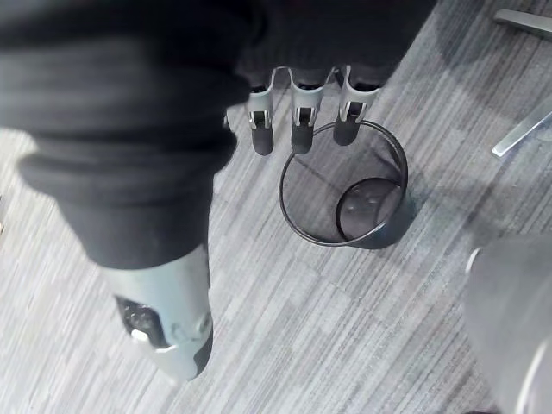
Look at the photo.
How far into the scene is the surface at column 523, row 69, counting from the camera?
56 centimeters
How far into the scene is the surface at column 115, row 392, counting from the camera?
109 centimeters
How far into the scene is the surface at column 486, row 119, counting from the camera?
59 centimeters
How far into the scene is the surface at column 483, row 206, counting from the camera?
55 centimeters
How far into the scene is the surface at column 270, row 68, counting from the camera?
7 centimeters
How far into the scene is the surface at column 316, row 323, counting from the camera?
69 centimeters
